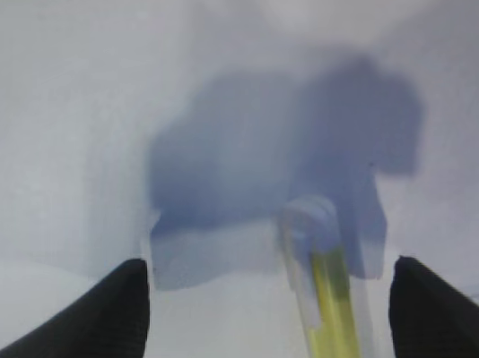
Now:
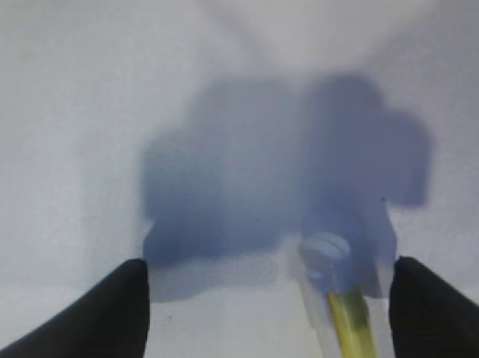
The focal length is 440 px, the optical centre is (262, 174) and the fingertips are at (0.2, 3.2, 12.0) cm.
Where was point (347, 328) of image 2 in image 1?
[328, 293]
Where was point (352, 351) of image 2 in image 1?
[332, 319]
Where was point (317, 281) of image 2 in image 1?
[300, 242]
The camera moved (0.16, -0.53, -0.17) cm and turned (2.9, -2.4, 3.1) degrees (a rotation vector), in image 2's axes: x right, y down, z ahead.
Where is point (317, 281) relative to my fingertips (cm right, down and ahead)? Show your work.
Same point in image 1: (300, 242)
Lens distortion: small
Without the rotation = (300, 242) rotated by (-2.9, 2.4, -3.1) degrees = (323, 263)
Disparity in y = 263 - 281 = -18 px
Pixels from centre = 263 - 174 = 89 px
Depth = (focal length × move down - pixels from centre × move ahead) / disparity = (440 × (-0.53) - 89 × (-0.17)) / (-18) = (-233.2 - (-15.13)) / (-18) = -218.07 / (-18) = 12.1 cm
Right of the camera = (x - centre x) × depth / focal length = (317 - 262) × 12.1 / 440 = 1.5 cm
Down from the camera = (y - centre y) × depth / focal length = (281 - 174) × 12.1 / 440 = 2.9 cm
Offset = (right, down, depth) - fingertips = (1.5, 2.9, 12.1) - (0.2, 3.2, 12.0) = (1.3, -0.3, 0.1) cm
Between the fingers? yes
